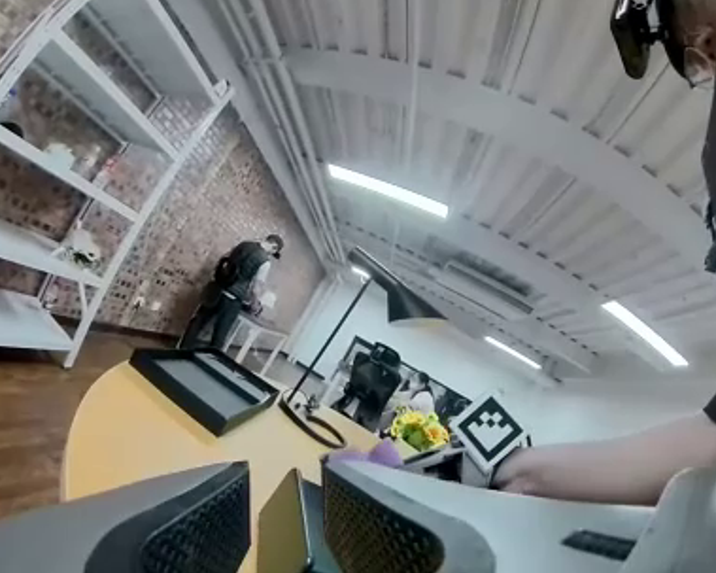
Prompt: If you stretched a string from the point at column 314, row 307 straight to the point at column 471, row 477, how long would it be? I need it in m. Number only.
Response: 5.40

Prompt: For this image, is the camera closer to the point at column 203, row 218 or not, when compared with the point at column 210, row 350? Return a boolean.
Response: False

Prompt: Is the point at column 174, row 399 less than 0.3 m from the camera? Return a boolean.
Response: False

Prompt: Ranking the point at column 509, row 106 and the point at column 314, row 307 by distance from the camera, which comes out farther?
Response: point at column 314, row 307

